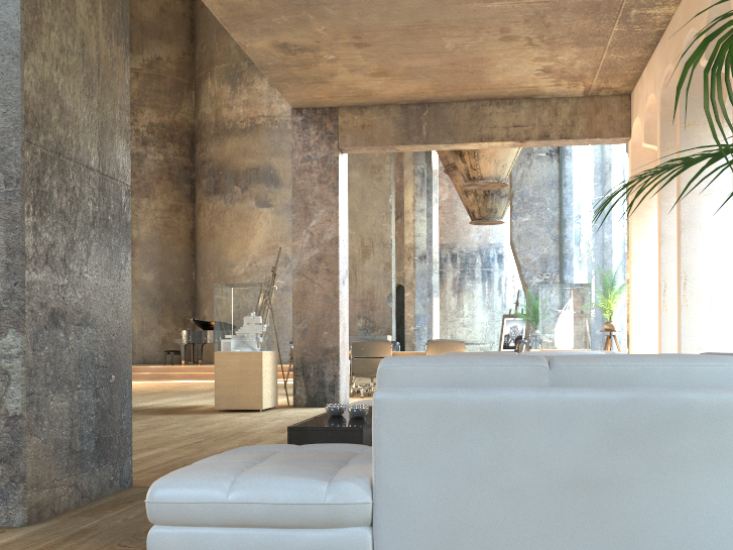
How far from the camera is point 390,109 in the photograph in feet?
37.7

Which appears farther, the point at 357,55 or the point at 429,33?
the point at 357,55

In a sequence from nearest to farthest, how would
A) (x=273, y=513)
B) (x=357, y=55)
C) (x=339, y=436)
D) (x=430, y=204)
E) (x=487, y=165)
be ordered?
(x=273, y=513) → (x=339, y=436) → (x=357, y=55) → (x=487, y=165) → (x=430, y=204)

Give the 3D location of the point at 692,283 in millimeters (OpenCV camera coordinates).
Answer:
(2960, 76, 8034)

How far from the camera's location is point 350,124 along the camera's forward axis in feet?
37.9

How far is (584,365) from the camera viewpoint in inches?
102

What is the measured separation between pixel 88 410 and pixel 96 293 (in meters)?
0.58

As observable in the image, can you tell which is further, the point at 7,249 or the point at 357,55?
the point at 357,55

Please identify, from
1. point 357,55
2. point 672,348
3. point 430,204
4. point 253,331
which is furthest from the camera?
point 253,331

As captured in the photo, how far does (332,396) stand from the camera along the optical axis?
1130 cm

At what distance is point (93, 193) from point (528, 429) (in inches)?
110

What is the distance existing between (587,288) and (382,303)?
129 ft

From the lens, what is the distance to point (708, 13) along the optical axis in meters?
7.16

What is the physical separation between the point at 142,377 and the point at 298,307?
505 inches

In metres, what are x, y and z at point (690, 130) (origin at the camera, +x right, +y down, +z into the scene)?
(2.94, -1.30, 8.15)

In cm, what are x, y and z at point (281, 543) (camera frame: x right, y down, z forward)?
(-25, 79, 256)

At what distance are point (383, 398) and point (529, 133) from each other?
359 inches

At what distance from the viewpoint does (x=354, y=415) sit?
4.71 m

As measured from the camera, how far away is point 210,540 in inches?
102

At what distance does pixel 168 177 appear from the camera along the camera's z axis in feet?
88.6

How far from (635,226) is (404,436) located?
29.9ft

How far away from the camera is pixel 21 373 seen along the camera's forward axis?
12.3 ft

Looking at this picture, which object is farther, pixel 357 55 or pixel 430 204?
pixel 430 204
